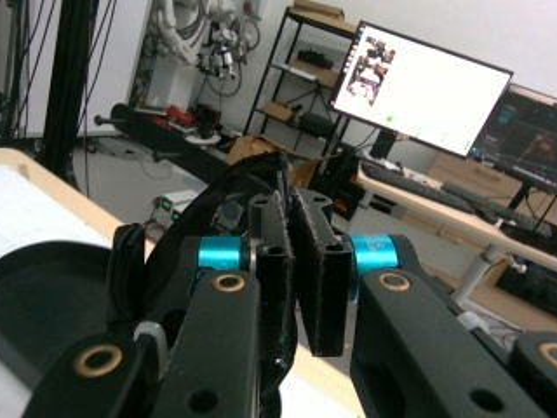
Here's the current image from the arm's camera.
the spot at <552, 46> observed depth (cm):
250
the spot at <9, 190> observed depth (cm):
49
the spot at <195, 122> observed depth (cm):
314
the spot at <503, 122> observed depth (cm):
161
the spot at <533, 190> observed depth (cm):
172
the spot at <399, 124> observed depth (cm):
164
